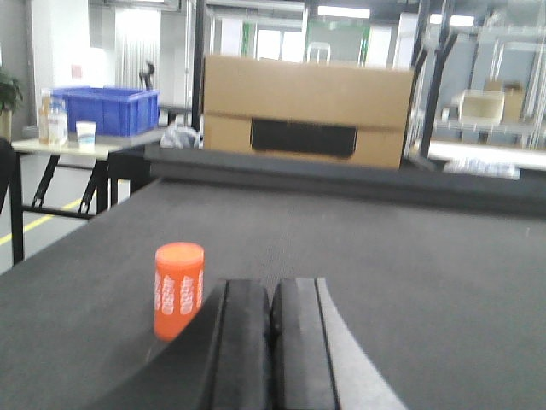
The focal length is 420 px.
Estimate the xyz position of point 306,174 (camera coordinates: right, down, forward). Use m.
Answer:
(0.097, -0.028, 0.947)

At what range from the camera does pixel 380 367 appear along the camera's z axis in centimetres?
37.3

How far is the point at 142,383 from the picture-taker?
0.072 m

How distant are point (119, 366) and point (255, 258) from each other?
0.260m

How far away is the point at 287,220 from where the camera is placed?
0.745 m

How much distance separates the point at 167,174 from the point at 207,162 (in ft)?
0.312

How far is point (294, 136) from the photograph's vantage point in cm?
93.2

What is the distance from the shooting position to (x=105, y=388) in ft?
1.077

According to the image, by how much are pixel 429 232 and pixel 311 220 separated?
21.0 cm

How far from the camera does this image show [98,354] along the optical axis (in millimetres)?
360

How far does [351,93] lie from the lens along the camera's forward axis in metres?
0.926

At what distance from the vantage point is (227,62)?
91.8 centimetres

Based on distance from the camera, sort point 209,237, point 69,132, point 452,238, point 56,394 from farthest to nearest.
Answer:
point 69,132 → point 452,238 → point 209,237 → point 56,394

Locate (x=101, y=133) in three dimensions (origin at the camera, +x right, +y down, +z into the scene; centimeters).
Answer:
(-59.6, -19.5, 155.2)

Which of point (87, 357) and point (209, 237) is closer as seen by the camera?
point (87, 357)

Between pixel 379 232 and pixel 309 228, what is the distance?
0.122 meters

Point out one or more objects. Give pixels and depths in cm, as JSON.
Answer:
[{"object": "blue bin", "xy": [106, 109], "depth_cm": 150.9}, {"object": "cardboard box", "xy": [307, 109], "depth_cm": 92.5}]

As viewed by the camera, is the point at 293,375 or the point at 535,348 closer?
the point at 293,375
